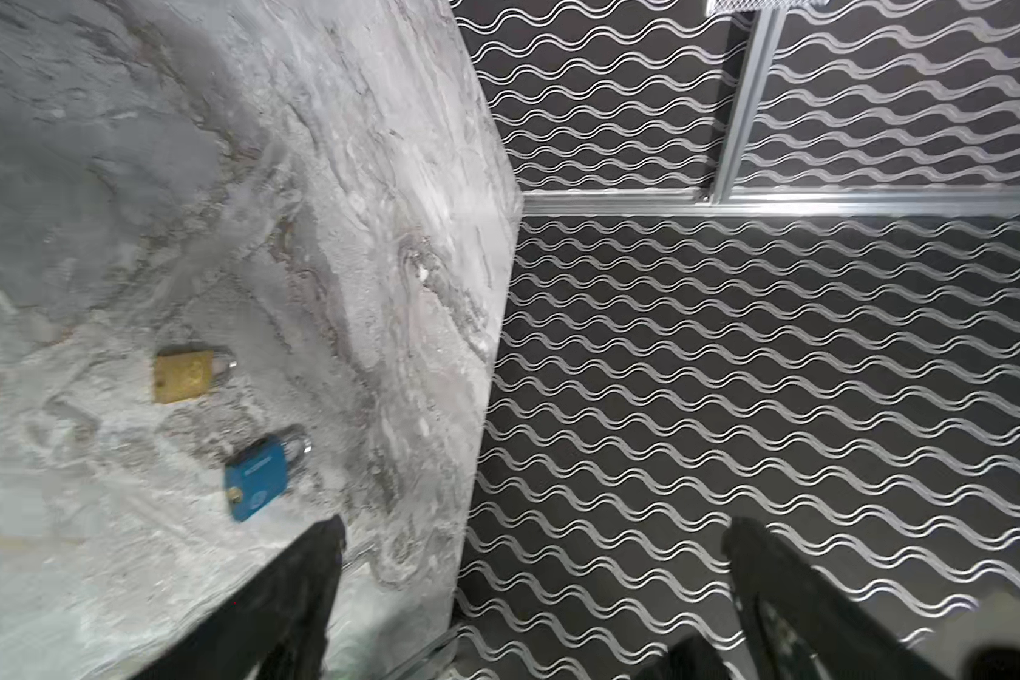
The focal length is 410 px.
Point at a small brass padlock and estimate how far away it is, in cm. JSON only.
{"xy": [192, 372], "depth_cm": 23.0}
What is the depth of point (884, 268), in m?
0.684
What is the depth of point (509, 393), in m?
0.763
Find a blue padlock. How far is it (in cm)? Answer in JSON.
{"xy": [257, 471], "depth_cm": 27.1}
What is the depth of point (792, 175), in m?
0.724
